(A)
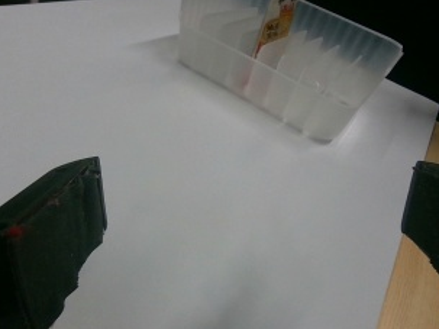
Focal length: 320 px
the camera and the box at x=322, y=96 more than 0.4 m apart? No
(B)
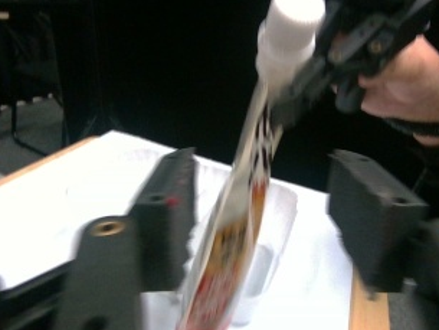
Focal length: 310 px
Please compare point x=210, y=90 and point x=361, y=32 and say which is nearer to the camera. Point x=361, y=32
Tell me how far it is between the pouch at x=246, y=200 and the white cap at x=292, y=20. 0.094 m
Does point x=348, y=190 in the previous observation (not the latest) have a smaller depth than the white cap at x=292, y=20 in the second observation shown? No
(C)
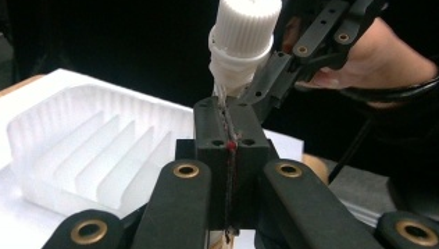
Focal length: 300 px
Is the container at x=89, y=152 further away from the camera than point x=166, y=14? No
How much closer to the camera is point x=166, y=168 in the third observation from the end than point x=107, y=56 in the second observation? 0.972 m
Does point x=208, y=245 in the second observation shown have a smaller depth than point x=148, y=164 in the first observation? Yes
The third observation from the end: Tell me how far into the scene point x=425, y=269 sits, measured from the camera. 0.251 m
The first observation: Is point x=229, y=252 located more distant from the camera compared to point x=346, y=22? No
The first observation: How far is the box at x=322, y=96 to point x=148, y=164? 0.174 m
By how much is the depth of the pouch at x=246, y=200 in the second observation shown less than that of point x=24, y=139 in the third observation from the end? 0.082 m
